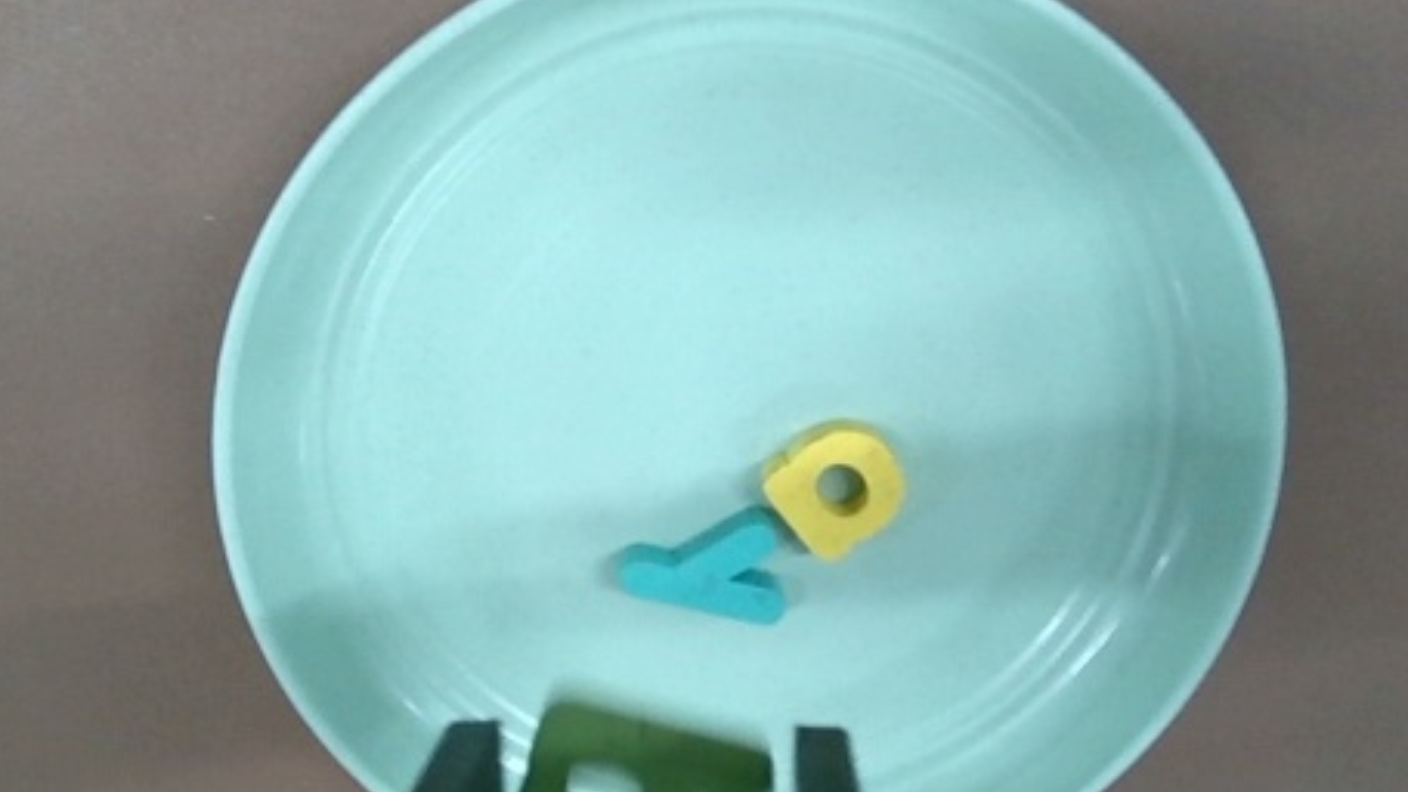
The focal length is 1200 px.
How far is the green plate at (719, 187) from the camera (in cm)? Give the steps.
Real span ≈ 19.6 cm
Edges: (234, 565), (1263, 269)
Apparent span = √((1263 - 234)² + (565 - 269)²) = 1071 px
Depth = focal length · real span / apparent span = 1200 · 19.6 / 1071 = 22.0 cm
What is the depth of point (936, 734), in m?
0.262
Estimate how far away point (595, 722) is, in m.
0.142
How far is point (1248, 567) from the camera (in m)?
0.234
